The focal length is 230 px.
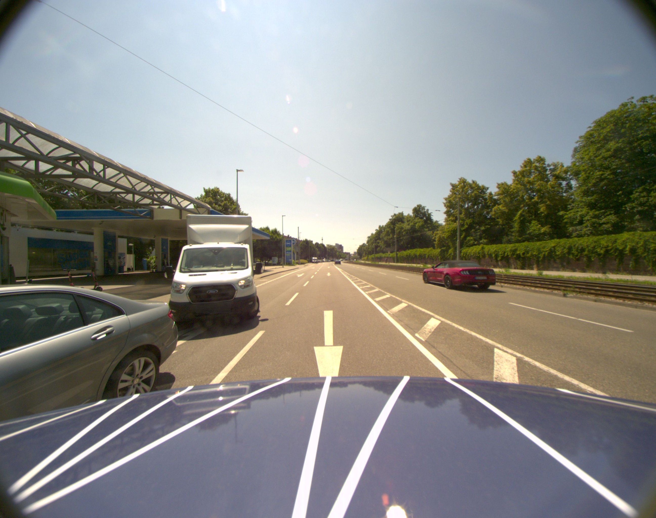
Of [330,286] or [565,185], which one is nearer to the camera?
[330,286]

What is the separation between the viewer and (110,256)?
23.0 m

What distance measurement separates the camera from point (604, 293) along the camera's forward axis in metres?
10.1

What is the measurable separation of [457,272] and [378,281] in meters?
5.90

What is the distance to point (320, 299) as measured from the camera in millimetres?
9745

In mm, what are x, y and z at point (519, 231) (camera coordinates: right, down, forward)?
(22677, -3626, 27516)

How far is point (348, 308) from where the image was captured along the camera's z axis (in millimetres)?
7670

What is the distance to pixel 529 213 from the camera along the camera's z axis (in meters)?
33.4

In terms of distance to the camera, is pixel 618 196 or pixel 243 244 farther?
pixel 618 196

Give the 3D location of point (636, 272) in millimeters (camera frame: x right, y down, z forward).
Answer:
(21242, 724, 15928)

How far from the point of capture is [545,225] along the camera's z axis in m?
31.9

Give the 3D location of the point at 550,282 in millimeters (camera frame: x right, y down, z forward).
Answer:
(13436, 1247, 13991)

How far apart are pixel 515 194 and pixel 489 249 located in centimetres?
1029

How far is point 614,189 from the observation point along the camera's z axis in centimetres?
2013

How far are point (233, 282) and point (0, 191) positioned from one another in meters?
6.77

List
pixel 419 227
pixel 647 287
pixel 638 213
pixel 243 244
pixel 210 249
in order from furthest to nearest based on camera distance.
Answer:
1. pixel 419 227
2. pixel 638 213
3. pixel 647 287
4. pixel 243 244
5. pixel 210 249

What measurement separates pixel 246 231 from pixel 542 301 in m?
11.1

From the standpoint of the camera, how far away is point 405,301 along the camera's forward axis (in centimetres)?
873

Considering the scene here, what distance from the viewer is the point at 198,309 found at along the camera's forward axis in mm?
5151

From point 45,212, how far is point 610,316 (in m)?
18.7

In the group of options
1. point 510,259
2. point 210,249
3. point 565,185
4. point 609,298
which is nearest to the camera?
point 210,249

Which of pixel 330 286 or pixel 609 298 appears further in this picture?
pixel 330 286

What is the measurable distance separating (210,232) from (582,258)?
27712mm
